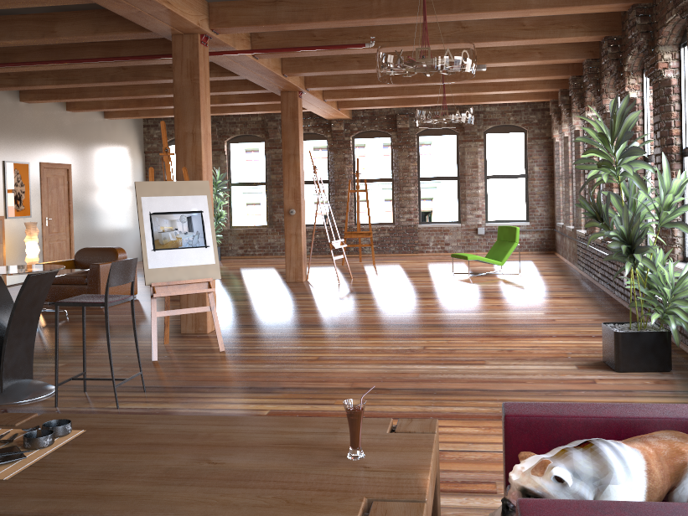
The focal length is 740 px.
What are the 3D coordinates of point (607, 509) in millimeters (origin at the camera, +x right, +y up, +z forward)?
(653, -621, 1859)

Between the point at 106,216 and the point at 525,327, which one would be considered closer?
the point at 525,327

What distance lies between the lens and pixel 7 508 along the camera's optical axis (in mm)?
2133

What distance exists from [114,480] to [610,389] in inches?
149

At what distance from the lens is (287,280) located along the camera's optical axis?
1212 cm

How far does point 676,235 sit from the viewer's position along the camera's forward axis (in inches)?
267

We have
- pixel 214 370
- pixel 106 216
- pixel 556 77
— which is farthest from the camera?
pixel 106 216

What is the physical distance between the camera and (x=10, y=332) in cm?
535

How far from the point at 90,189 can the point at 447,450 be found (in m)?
12.5

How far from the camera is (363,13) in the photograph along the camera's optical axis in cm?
719

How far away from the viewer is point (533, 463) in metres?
2.24

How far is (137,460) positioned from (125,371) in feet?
12.8

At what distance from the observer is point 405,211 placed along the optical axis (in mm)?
16520

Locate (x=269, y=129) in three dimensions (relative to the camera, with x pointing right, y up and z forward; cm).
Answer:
(-168, 291, 1667)

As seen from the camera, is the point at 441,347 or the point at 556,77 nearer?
the point at 441,347

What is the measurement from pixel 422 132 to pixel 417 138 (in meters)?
0.17

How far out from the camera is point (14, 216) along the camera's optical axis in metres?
12.5

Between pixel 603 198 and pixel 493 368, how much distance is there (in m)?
4.97

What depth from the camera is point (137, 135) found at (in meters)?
17.0

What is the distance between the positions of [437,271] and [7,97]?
25.6ft

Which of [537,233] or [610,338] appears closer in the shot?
[610,338]

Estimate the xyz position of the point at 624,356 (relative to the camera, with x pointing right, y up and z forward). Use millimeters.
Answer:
(2106, -737, 5561)

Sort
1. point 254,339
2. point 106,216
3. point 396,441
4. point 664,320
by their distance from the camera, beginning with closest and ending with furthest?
point 396,441 < point 664,320 < point 254,339 < point 106,216
